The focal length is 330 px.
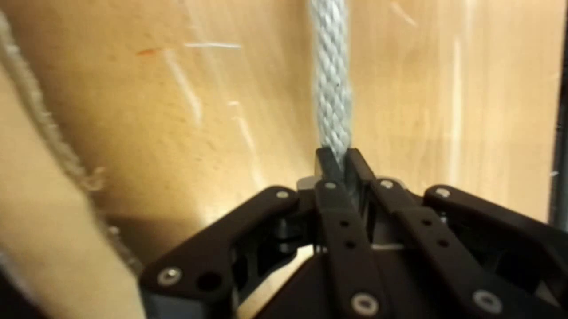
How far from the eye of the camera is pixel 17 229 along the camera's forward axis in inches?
5.20

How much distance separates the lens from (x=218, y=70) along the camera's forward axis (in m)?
0.173

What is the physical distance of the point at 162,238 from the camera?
20.4 cm

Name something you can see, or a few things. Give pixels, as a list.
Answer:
- rope [333,79]

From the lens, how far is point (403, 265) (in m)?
0.088

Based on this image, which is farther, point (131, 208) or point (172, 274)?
point (131, 208)

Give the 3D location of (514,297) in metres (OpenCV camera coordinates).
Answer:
(0.053, 0.032, 0.076)

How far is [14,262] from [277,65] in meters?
0.149

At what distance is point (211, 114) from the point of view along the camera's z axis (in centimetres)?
18.1

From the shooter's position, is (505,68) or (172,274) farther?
(505,68)

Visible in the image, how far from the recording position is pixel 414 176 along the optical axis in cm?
21.1

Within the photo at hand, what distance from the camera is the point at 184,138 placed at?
0.184 m

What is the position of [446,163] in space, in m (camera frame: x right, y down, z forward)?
(0.104, 0.002, 0.210)

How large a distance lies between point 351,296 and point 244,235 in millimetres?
39

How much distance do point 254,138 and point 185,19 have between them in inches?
2.79

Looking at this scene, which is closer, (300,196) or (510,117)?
(300,196)

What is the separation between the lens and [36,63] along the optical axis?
0.162 metres
